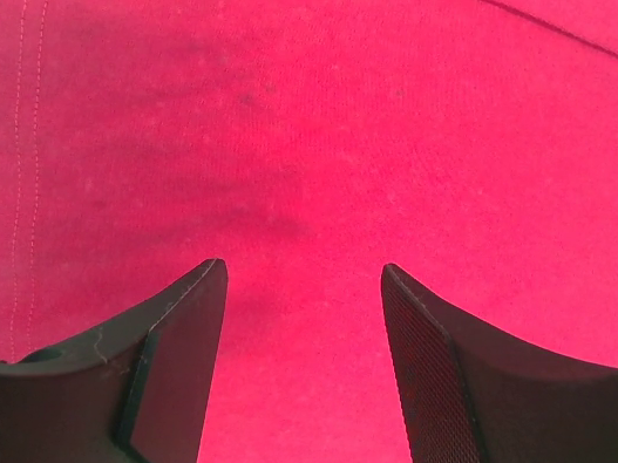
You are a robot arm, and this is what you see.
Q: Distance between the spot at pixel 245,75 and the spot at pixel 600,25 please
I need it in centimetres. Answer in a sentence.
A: The distance from the spot at pixel 245,75 to the spot at pixel 600,25 is 14.8 cm.
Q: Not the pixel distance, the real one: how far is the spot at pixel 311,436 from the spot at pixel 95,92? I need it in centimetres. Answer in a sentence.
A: Measured in 3D, the distance from the spot at pixel 311,436 to the spot at pixel 95,92 is 18.3 cm.
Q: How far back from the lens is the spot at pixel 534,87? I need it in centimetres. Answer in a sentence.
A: In camera coordinates, the spot at pixel 534,87 has a depth of 19.3 cm.
